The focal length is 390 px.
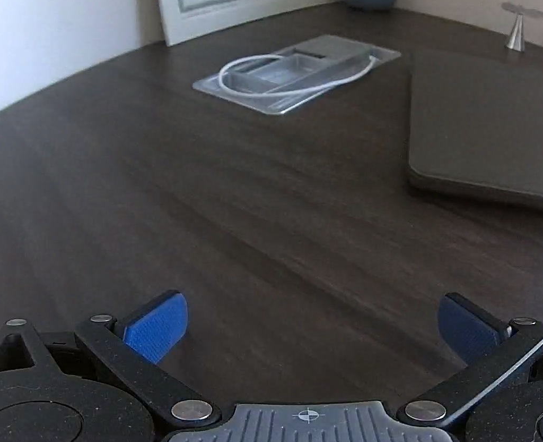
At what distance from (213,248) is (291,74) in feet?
0.727

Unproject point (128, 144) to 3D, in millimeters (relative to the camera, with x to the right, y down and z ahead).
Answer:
(-107, -56, 277)

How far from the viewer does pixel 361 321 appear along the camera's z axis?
0.155m

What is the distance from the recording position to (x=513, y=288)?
6.16 inches

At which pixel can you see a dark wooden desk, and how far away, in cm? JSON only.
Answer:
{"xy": [198, 200], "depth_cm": 22.1}

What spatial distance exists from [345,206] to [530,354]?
5.79 inches

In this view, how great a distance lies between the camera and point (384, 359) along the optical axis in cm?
14.1

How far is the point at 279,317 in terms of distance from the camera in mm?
160

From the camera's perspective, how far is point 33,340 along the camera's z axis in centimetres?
7.7

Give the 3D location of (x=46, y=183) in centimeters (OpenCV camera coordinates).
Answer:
(-16.2, -2.5, 24.9)

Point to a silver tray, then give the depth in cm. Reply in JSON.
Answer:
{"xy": [296, 75], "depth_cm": 34.3}

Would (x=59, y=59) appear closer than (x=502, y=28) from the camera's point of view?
Yes

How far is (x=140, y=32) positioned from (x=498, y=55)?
0.452 metres

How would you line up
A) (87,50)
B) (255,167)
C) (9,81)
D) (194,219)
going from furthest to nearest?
(87,50), (9,81), (255,167), (194,219)

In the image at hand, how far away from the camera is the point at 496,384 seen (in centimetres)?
6.0

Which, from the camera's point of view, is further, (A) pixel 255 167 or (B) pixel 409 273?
(A) pixel 255 167

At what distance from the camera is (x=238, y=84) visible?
0.336 metres

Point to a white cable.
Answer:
[235, 62]

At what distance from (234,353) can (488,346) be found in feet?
0.314

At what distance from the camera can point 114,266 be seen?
18.7 cm
